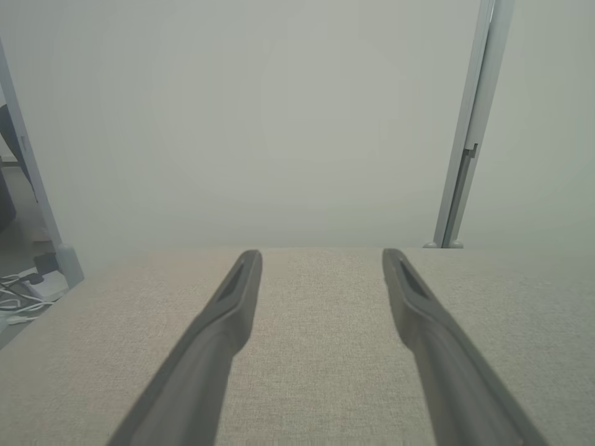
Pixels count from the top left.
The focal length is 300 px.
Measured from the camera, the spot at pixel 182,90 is 67.0 centimetres away.
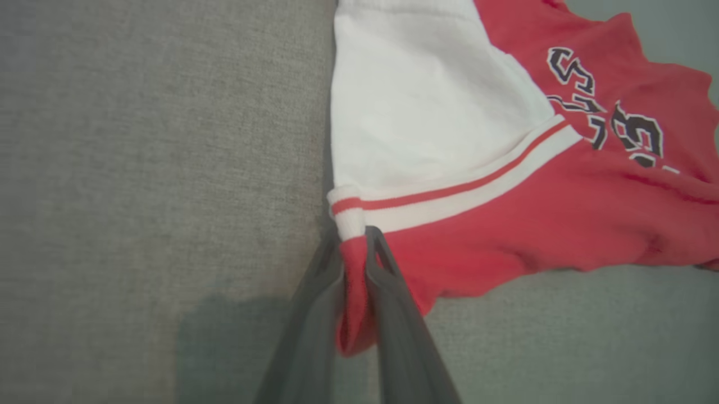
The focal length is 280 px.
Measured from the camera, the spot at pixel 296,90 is 12.2 centimetres away.
